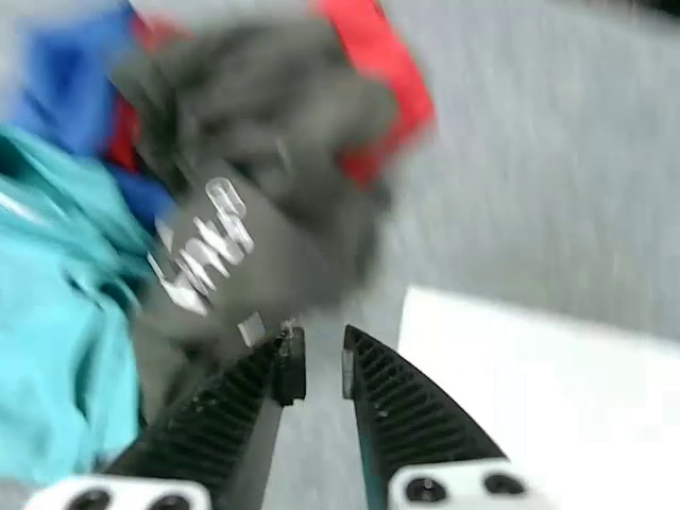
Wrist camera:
Estimate how far from the lens the dark grey shirt @ (266,158) is. In cm, please. Digits only. 25.1
Checking: how far is the spot at (292,306) from my camera right now in cm? Digits only. 23.9
So how far away from us is the spot at (636,111) in this picture in cm? Digits only. 33.3
